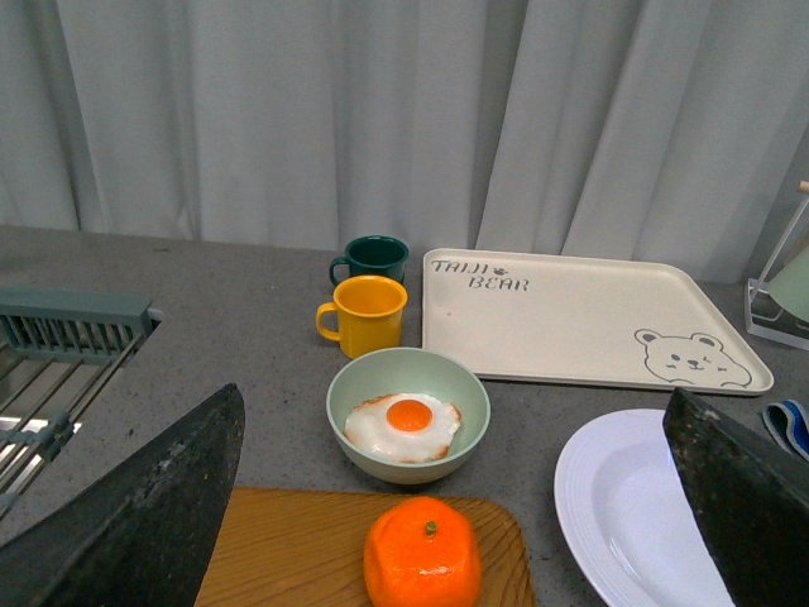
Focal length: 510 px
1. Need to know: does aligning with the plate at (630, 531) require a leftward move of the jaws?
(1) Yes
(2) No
2
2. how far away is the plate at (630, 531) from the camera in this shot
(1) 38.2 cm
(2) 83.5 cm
1
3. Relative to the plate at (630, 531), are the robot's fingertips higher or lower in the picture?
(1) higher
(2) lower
1
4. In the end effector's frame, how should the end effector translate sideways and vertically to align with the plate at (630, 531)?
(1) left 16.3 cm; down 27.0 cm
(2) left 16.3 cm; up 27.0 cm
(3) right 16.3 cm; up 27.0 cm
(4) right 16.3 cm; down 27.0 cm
4
